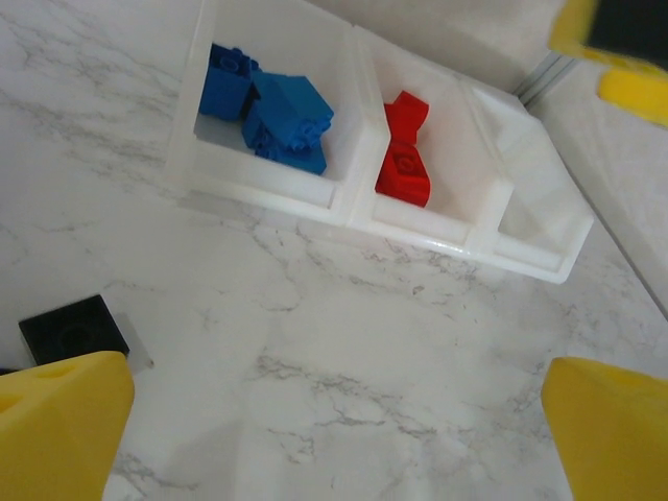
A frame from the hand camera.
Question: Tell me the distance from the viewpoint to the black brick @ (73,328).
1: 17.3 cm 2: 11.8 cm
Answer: 1

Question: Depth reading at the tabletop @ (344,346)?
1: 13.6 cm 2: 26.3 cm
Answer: 2

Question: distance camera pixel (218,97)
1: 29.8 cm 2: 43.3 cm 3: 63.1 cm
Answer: 1

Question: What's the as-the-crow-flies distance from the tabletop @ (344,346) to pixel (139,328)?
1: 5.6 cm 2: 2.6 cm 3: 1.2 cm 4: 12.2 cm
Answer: 4

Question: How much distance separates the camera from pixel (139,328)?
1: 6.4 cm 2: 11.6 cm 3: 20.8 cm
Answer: 3

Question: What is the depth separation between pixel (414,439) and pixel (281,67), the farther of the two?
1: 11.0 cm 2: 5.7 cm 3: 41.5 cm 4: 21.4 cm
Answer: 1

